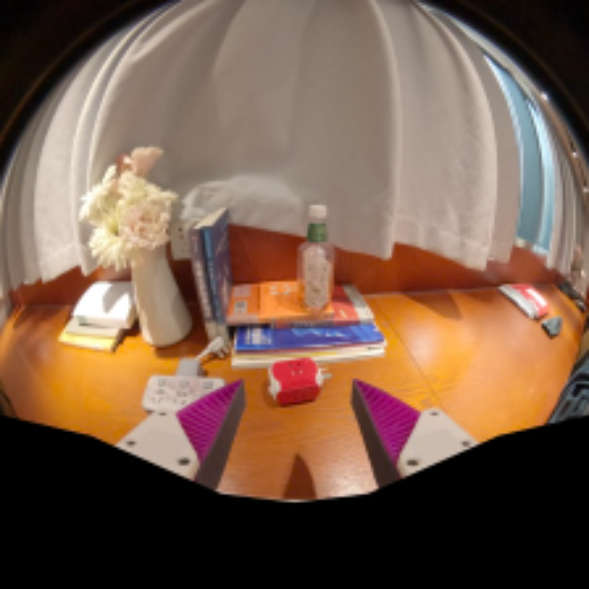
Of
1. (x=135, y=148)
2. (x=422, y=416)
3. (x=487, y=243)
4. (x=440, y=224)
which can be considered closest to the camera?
(x=422, y=416)

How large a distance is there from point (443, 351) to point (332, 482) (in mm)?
363

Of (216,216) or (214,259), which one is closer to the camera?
(214,259)

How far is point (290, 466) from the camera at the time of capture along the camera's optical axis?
0.24 metres

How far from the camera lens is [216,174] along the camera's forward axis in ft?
1.49

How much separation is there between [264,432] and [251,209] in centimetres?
42.9

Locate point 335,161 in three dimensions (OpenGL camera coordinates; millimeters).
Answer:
(81, 265, -403)

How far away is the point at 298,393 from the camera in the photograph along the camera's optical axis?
1.026 ft

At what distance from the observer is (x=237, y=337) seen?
1.412 feet

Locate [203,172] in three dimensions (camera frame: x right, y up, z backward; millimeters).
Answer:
(-209, 279, -444)

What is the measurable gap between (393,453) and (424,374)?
0.37 metres

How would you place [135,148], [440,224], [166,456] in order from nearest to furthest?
[166,456]
[135,148]
[440,224]

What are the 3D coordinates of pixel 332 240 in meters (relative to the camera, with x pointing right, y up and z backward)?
(0.079, 0.112, -0.471)

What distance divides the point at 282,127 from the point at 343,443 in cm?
60.4

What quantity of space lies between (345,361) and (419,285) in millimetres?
393

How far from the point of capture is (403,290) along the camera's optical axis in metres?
0.64

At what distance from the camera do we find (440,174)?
409 millimetres

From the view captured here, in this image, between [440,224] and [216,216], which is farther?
[440,224]

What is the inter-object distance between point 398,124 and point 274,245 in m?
0.38

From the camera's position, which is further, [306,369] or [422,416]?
[306,369]

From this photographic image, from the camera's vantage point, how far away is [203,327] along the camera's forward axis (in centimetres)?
49.4

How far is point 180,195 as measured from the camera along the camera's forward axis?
1.462ft

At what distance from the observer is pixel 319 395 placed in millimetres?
347
